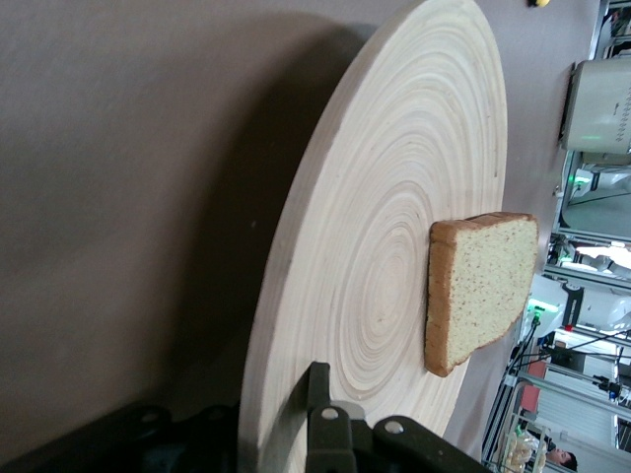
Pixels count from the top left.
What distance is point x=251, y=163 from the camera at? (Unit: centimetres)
13.4 centimetres, roughly.
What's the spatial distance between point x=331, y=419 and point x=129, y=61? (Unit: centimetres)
That's roughly 11.3 centimetres.
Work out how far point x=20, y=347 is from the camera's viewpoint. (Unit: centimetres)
I'd say 8.7 centimetres.
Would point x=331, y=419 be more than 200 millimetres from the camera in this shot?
no
